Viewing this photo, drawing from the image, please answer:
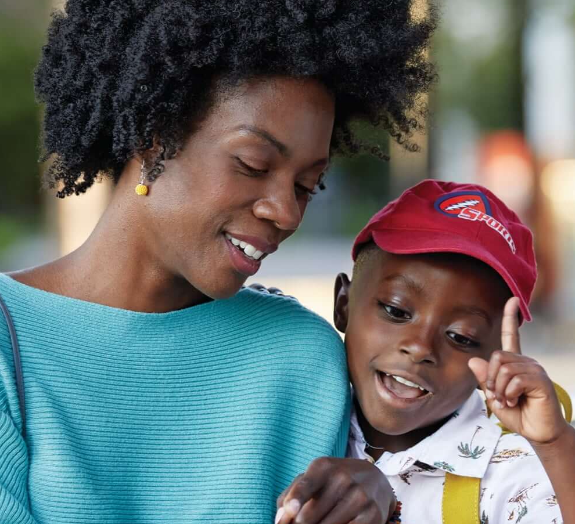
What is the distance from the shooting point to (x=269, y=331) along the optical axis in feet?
7.90

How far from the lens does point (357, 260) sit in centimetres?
256

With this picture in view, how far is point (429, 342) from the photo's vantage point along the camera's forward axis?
231 cm

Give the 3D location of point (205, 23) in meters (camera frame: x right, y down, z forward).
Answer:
(-0.13, -0.37, 2.25)

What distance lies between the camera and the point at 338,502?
6.66 ft

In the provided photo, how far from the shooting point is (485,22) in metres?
24.2

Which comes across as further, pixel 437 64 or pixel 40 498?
pixel 437 64

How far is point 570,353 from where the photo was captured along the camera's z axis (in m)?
15.0

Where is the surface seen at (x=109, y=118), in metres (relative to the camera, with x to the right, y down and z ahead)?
(-0.29, -0.24, 2.38)

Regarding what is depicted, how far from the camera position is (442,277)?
2351 millimetres

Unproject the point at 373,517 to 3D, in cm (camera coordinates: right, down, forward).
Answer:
(13, 37, 206)

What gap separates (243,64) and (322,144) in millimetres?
181

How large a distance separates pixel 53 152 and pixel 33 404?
1.73ft

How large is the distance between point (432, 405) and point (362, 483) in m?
0.29

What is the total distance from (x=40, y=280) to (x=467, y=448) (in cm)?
75

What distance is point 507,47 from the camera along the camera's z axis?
21343mm

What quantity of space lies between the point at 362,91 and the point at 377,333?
0.41m

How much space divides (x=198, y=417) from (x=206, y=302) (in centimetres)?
22

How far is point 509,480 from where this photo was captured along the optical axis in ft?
7.32
